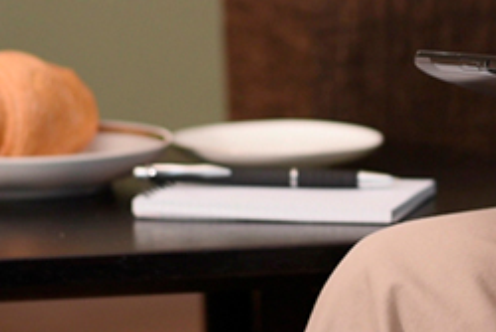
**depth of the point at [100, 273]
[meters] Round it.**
~0.94 meters

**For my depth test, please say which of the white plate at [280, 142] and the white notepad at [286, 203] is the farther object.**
The white plate

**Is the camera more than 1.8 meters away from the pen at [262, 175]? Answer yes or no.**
No

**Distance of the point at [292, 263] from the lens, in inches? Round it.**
~37 inches

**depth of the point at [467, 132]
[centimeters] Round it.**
~143 centimeters

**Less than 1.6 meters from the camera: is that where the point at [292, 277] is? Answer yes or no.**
Yes

